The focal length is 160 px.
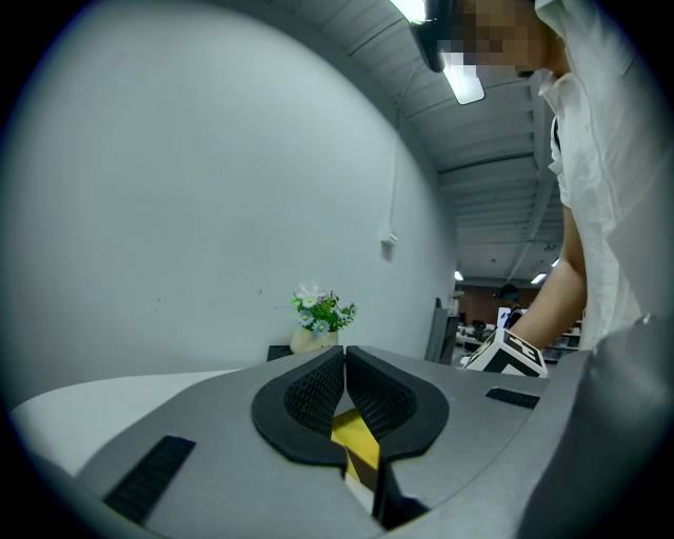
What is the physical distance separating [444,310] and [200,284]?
1692 mm

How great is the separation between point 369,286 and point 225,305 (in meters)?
0.54

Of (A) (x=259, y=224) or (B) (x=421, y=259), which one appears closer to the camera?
(A) (x=259, y=224)

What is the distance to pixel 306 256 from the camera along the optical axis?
1.612ft

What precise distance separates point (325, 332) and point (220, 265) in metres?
0.29

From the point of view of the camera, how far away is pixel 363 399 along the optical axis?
80 millimetres

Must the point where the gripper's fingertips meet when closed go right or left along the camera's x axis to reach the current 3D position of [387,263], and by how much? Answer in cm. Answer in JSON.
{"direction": "right", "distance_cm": 23.2}

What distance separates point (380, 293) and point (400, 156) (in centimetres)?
92.7

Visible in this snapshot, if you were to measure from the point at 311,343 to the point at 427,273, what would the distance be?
1149 mm

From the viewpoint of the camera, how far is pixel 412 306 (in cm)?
102.1

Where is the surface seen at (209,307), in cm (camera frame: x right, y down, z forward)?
(-31.3, 9.1, 31.3)

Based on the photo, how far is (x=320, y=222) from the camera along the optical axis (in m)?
0.52

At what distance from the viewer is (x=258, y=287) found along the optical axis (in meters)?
0.40

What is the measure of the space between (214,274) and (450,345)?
2160mm

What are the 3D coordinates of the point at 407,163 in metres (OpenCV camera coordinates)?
(0.482, -0.764, 0.969)

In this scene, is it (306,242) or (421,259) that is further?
(421,259)

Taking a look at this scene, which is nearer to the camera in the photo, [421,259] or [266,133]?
[266,133]

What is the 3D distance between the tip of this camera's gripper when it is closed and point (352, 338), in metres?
0.57

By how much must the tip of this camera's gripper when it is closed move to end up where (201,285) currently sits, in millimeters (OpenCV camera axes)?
(-332, -16, 194)

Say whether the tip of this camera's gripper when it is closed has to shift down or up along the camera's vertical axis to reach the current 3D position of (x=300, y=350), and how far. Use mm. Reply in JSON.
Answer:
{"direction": "down", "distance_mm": 137}

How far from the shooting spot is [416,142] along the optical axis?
114.7 cm

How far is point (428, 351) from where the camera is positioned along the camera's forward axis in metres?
1.33

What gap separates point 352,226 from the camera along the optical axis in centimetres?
62.0

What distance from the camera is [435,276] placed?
1.36 m

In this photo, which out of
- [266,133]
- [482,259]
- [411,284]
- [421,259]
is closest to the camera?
[266,133]

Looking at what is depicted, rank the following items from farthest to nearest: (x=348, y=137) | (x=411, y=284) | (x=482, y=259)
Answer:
(x=482, y=259), (x=411, y=284), (x=348, y=137)

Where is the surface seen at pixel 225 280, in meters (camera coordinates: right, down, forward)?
(-0.279, 0.026, 0.341)
